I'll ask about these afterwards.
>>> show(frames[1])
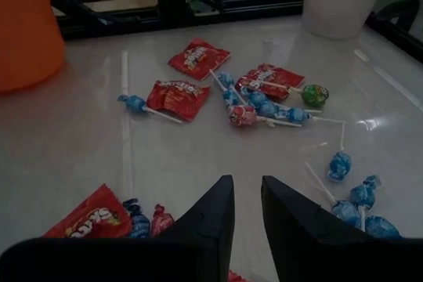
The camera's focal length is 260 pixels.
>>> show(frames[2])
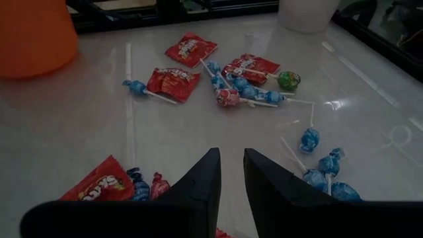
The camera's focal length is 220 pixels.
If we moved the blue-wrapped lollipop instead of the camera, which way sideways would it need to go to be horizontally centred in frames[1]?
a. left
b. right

a

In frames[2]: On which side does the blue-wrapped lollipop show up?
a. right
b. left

a

